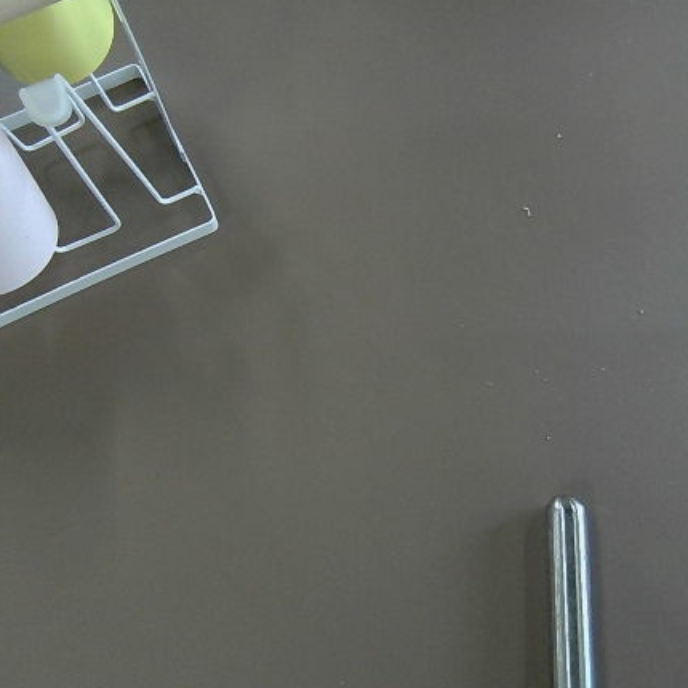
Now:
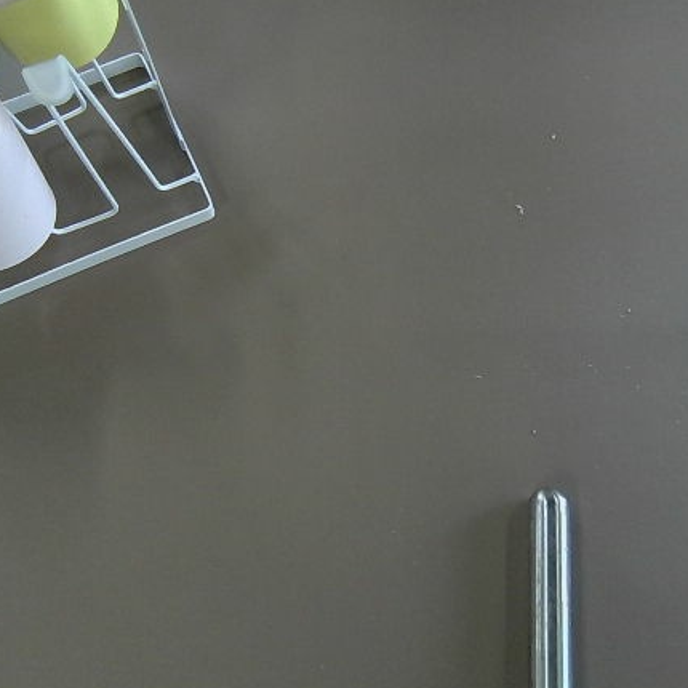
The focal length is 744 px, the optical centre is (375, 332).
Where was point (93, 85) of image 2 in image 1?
[91, 99]
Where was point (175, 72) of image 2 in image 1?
[173, 83]
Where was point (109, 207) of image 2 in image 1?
[111, 222]
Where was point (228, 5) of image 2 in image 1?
[224, 13]
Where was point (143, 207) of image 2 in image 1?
[145, 221]
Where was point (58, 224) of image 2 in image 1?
[60, 242]
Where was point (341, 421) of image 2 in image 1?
[353, 433]
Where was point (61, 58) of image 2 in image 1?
[58, 77]
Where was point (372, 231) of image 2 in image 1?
[377, 238]
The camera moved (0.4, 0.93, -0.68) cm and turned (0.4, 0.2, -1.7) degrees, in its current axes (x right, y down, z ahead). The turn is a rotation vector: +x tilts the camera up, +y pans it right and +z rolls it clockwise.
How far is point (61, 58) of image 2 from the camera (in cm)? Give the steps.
In image 1: (58, 77)
Lens distortion: small
Corrected for the turn = (58, 77) rotated by (-0.4, -0.2, 1.7) degrees = (63, 73)
Disparity in y = 73 - 58 = 15 px
Pixels from centre = 73 - 332 = -259 px
Depth = (focal length * move down - pixels from centre * move ahead) / disparity = (744 * 0.93 - (-259) * (-0.68)) / 15 = (691.92 - 176.12) / 15 = 515.8 / 15 = 34.4 cm
